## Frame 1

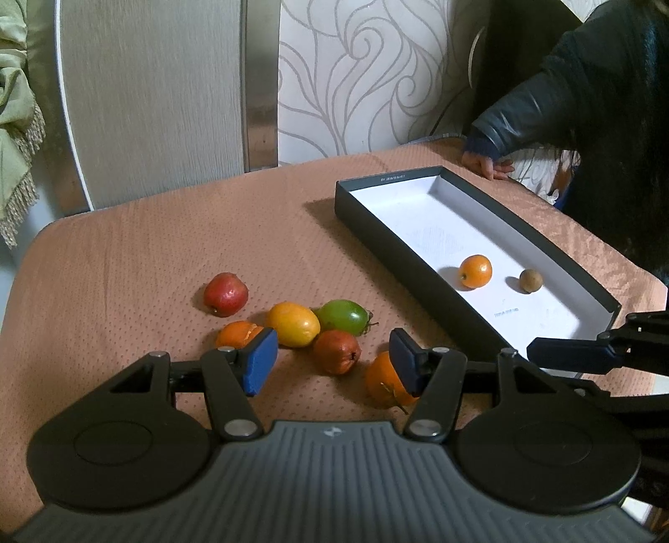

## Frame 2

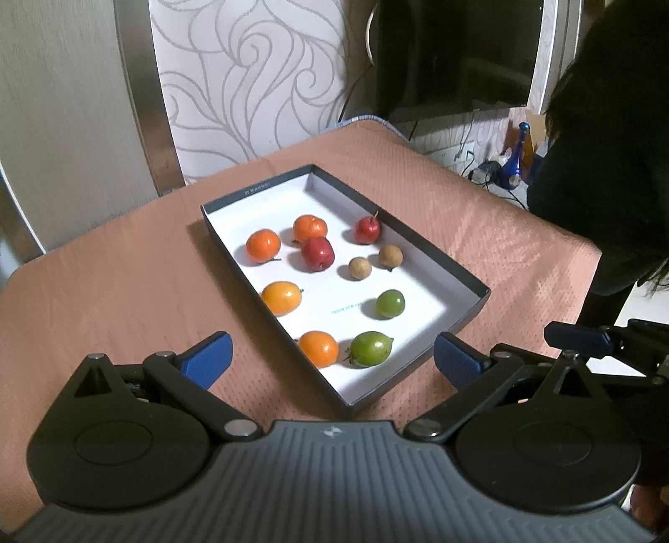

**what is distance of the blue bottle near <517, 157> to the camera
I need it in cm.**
112.1 centimeters.

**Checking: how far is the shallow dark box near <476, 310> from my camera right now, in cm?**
27.6 centimeters.

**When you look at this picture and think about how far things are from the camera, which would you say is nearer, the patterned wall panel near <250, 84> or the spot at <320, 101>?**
The patterned wall panel near <250, 84>.

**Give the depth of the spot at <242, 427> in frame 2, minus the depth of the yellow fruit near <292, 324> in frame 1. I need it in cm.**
-15.2 centimeters.

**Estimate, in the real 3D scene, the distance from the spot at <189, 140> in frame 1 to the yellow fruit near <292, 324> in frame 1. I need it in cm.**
37.3 centimeters.

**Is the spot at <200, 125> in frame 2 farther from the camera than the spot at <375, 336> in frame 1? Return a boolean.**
True

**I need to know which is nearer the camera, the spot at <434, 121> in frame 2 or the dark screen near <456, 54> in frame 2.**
The dark screen near <456, 54> in frame 2.

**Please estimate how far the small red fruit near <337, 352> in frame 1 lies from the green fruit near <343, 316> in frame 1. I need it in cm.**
3.2 centimeters.

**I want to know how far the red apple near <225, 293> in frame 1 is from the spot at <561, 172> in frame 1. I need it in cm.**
163.0 centimeters.

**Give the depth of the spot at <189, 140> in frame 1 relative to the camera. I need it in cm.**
42.3 centimeters.

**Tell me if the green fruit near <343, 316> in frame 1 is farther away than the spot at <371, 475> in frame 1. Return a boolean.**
True

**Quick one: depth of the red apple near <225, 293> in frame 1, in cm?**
22.7 centimeters.

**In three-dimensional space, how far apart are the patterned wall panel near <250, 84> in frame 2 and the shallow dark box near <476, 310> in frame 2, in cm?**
58.8 centimeters.

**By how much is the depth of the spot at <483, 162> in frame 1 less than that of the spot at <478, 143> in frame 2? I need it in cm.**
65.5 centimeters.

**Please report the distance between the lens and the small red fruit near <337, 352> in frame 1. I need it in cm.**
19.9 centimeters.

